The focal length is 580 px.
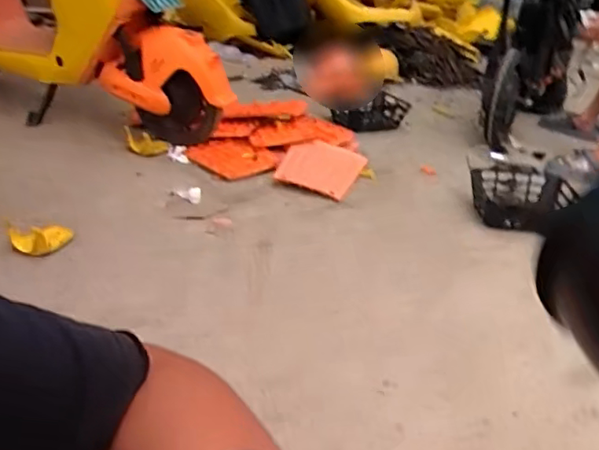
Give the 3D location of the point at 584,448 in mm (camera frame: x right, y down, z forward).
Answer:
(515, 404, 1048)

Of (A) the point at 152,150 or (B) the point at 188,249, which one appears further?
(A) the point at 152,150

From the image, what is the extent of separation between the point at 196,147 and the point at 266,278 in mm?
707

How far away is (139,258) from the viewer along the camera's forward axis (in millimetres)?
1406

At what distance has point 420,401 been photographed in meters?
1.12

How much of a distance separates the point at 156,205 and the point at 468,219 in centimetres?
95.8

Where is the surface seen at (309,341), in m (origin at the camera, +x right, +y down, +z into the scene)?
(0.020, 0.242, 1.208)

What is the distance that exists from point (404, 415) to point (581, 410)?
35.3 cm

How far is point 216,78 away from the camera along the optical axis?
1.81 m

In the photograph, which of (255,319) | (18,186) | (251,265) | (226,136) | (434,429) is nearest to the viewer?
(434,429)

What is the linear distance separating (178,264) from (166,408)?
107.8 centimetres

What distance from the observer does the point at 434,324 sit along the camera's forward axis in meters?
1.34

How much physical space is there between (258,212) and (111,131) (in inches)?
28.35

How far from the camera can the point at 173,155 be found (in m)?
1.90

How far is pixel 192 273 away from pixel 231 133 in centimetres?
76.0

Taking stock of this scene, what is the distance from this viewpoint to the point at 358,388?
110.4 centimetres

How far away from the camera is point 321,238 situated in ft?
5.11

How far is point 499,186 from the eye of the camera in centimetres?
193.2

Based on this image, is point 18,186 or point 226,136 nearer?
point 18,186

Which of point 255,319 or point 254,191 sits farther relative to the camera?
point 254,191

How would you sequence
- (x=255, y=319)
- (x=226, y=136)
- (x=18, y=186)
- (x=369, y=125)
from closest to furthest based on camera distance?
(x=255, y=319) → (x=18, y=186) → (x=226, y=136) → (x=369, y=125)

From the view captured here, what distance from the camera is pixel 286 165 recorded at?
6.045 feet

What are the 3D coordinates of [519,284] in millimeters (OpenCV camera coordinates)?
(565, 153, 1491)
